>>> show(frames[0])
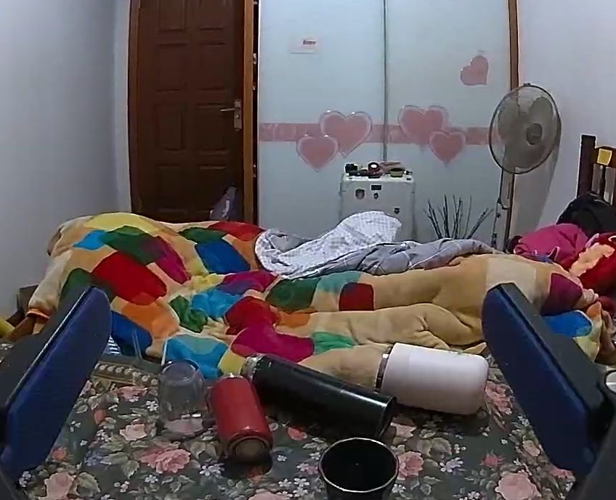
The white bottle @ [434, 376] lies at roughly five hundred forty-one millimetres from the camera.
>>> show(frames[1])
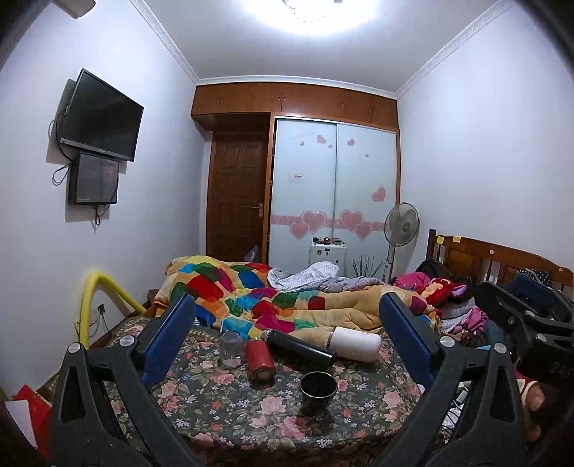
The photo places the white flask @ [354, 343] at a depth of four hundred ninety-eight millimetres.
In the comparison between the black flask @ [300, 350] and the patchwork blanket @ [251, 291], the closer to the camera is the black flask.
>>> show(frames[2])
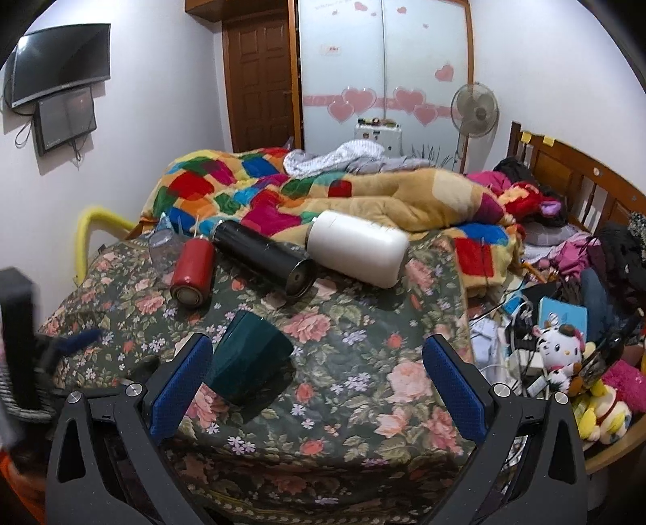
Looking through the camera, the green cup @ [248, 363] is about two hundred seventeen millimetres away.
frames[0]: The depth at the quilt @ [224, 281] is one thousand one hundred eighty-five millimetres.
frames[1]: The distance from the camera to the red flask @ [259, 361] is four hundred forty-three millimetres.
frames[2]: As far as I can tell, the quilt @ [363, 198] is seven hundred thirteen millimetres from the camera.
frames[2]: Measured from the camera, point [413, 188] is six hundred fifty-one millimetres away.
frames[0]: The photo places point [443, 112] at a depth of two thousand three hundred thirty-four millimetres.
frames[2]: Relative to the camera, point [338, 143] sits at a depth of two thousand two millimetres.
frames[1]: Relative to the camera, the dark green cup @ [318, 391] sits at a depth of three hundred sixty-five millimetres.
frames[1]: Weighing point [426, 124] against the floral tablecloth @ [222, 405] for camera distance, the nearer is the floral tablecloth @ [222, 405].
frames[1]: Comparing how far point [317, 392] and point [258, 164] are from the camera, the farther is point [258, 164].
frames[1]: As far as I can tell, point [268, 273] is one thousand three hundred forty-seven millimetres from the camera.
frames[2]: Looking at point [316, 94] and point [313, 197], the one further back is point [316, 94].
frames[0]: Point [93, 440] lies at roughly four hundred ninety-seven millimetres from the camera.
